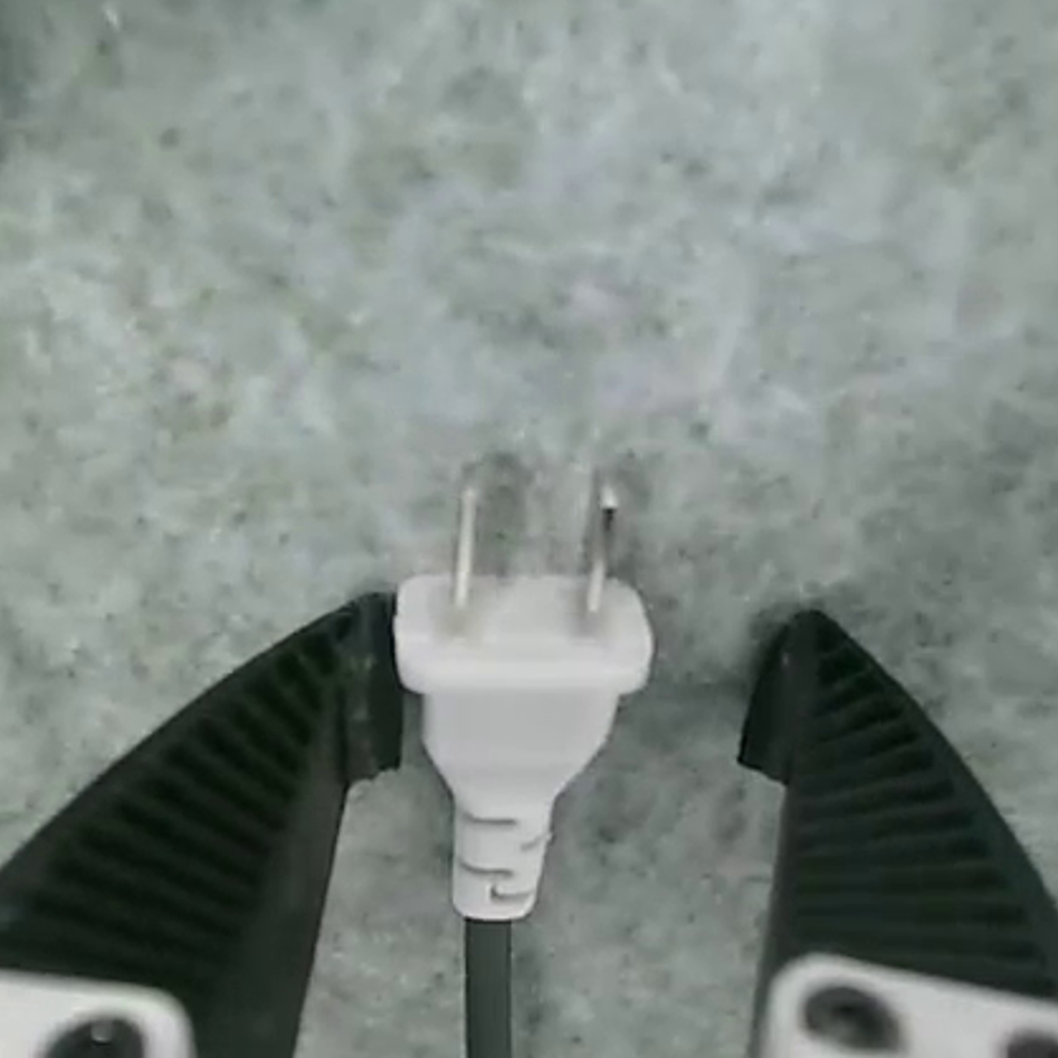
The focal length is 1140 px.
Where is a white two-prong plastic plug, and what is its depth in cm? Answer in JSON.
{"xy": [525, 644], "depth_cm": 10.7}
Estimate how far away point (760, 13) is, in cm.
9.4
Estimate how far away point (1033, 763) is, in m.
0.129
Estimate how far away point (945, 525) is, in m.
0.115
